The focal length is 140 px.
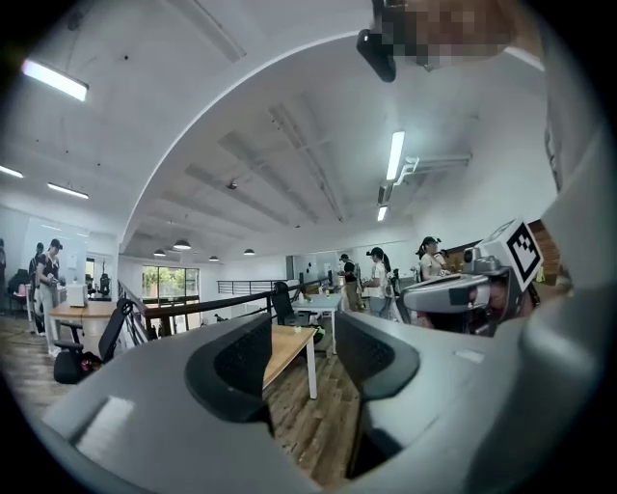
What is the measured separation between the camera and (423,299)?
0.128m

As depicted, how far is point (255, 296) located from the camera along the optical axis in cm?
183.7

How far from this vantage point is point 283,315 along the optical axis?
1.844 meters

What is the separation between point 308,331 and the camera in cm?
115.1
